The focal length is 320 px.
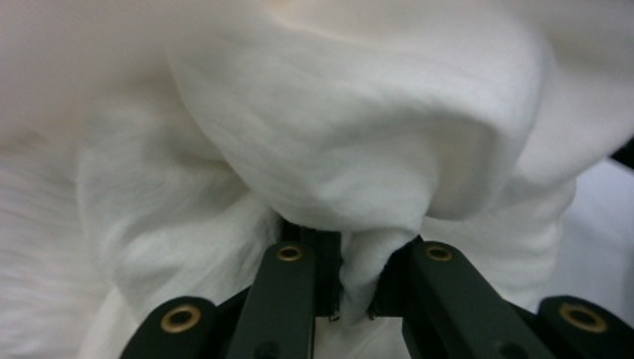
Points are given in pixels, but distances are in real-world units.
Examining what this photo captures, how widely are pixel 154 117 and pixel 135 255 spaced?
44 mm

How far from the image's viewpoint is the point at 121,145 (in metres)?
0.10

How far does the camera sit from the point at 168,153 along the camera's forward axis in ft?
0.35

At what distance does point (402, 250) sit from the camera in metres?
0.08

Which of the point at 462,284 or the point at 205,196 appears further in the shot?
the point at 205,196

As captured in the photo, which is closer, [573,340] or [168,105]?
[573,340]

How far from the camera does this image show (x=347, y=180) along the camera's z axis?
0.263 feet

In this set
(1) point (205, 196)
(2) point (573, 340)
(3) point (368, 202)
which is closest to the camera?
(2) point (573, 340)

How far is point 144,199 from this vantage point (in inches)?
4.09

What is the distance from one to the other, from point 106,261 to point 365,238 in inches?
3.13

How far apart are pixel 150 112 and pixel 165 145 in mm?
12

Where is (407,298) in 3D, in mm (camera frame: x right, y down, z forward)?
(22, 29, 78)

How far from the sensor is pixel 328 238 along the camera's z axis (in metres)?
0.09

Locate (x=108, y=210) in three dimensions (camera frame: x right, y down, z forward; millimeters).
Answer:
(-65, 10, 101)

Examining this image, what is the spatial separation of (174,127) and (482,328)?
0.10m

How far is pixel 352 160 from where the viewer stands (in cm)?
8.0

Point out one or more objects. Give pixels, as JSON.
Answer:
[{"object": "plain white inner pillow", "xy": [337, 135]}]

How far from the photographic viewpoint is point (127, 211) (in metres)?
0.10
